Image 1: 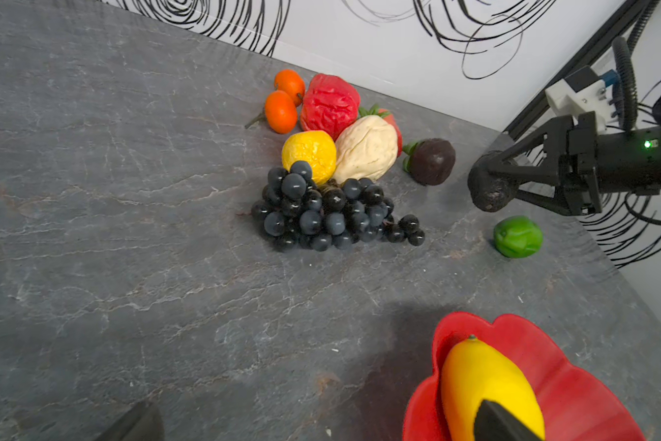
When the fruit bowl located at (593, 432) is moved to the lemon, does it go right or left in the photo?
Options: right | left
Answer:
left
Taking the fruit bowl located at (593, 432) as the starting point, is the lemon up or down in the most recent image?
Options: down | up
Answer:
up
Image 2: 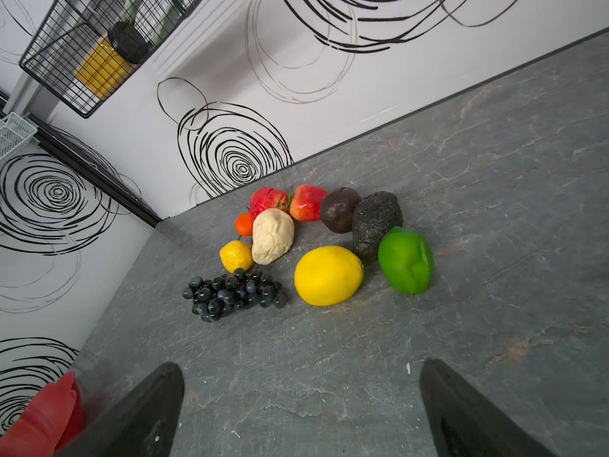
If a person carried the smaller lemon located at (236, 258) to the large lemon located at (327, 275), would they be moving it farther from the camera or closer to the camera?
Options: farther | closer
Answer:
closer
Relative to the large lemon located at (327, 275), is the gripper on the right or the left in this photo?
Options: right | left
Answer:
left
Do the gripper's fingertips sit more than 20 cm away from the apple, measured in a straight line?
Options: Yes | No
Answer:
Yes
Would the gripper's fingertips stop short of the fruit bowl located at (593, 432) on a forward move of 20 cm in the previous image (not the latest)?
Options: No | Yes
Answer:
No
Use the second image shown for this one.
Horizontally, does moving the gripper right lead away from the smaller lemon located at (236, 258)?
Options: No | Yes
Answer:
Yes
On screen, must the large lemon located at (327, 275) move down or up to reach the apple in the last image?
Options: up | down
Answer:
up
